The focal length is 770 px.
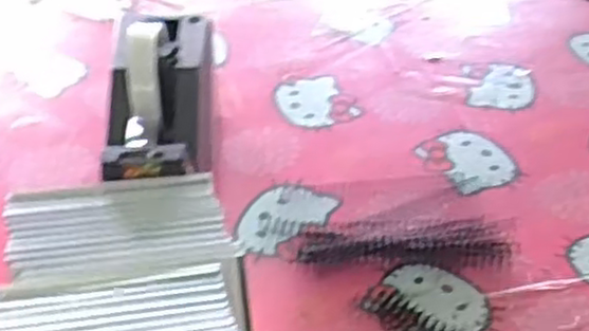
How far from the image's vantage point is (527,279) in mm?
546

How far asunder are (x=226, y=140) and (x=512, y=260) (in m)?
0.265

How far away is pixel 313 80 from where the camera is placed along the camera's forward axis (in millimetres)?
743

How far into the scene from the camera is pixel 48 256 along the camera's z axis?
1.545ft

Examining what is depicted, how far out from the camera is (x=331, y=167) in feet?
2.111

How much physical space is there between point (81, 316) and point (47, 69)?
1.280 ft

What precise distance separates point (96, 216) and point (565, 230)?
1.145ft

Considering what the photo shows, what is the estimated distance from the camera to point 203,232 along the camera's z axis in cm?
48.2

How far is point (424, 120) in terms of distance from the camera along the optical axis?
698 mm

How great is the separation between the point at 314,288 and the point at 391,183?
0.131 meters

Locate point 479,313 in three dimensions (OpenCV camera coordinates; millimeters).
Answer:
(130, 103, 521)

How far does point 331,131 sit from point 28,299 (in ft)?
1.056

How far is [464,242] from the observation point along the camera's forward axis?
1.849 feet

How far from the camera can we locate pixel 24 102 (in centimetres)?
71.0

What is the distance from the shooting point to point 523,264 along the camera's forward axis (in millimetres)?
554

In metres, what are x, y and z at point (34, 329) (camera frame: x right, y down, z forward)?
(-0.144, 0.091, 0.427)

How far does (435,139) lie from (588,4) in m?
0.330

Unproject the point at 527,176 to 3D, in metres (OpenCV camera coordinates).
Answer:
(0.195, 0.009, 0.630)
